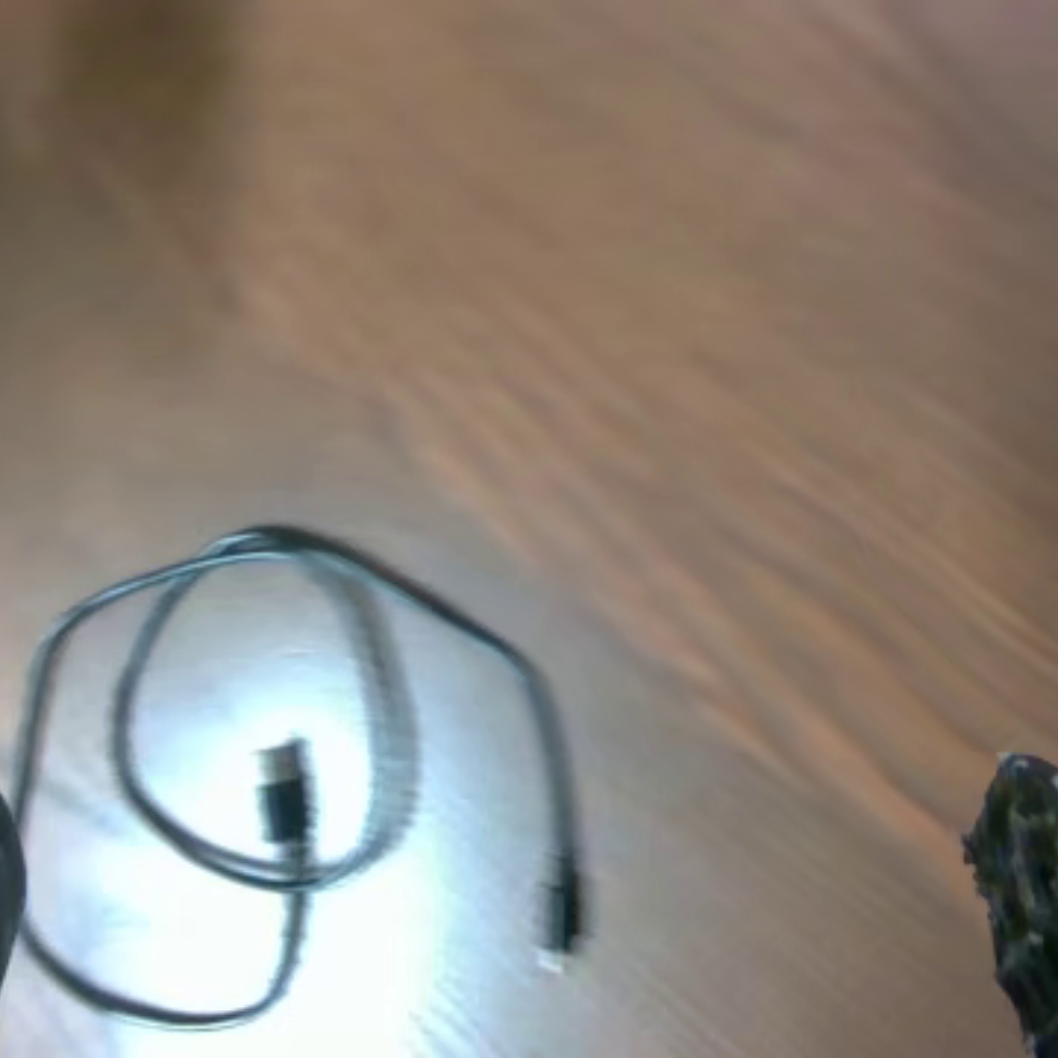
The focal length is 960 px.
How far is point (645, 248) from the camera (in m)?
0.340
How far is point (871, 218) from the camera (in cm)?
32.2
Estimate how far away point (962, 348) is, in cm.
31.1
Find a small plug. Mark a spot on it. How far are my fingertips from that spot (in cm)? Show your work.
Where the fingertips would meet: at (469, 875), depth ≈ 9.5 cm
Small plug: at (286, 759), depth ≈ 35.7 cm
Ahead = object depth − fingertip depth = 35.7 − 9.5 = 26.2 cm
Right of the fingertips ≈ -6.9 cm
Down from the fingertips ≈ 5.3 cm
Total distance = √(ahead² + right² + down²) = √(26.2² + (-6.9)² + 5.3²) = 27.6 cm
